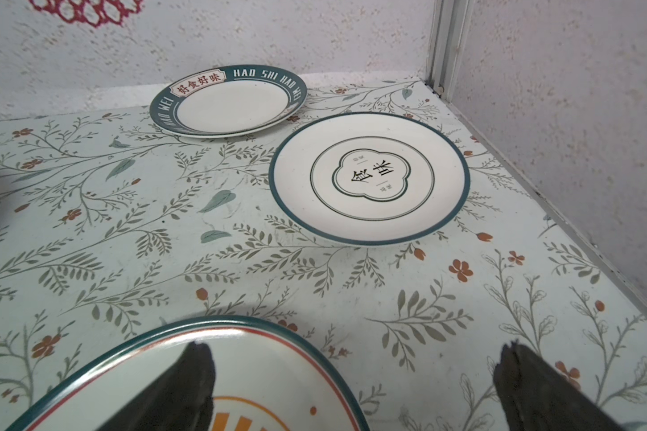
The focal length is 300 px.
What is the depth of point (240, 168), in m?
0.298
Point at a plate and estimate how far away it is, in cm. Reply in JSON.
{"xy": [370, 177], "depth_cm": 28.3}
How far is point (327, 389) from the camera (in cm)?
15.1
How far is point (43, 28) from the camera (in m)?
0.355
